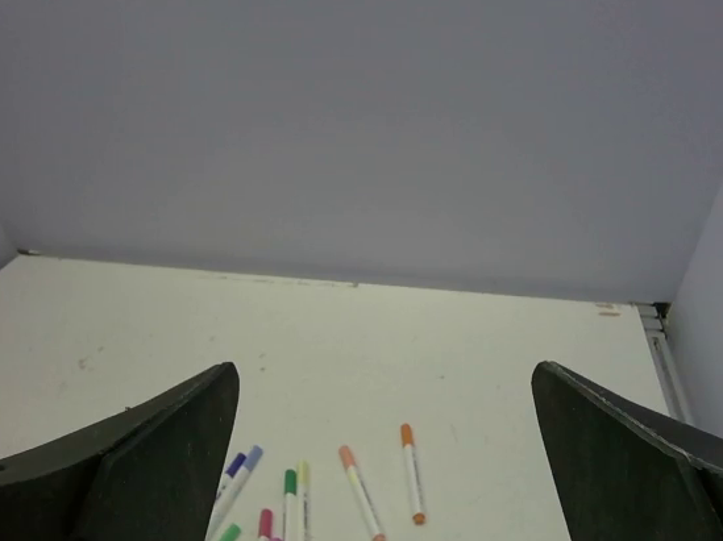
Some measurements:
How far is pixel <353, 154> from me, looking through this camera in inches? -> 29.5 inches.
Estimate, in the real 3D scene, the distance from pixel <61, 527> to pixel <632, 167>. In inches, please. -> 29.5 inches.
Which is more close to camera, pixel <281, 350> or pixel <707, 75>? -> Pixel <707, 75>.
Depth of pixel <61, 527> from the viewer in inches? -> 2.7 inches.
What distance separates pixel <379, 410> from the camera in inches? -> 25.8 inches.
What's the distance to pixel <146, 367> from the camera position in inches? -> 29.1 inches.
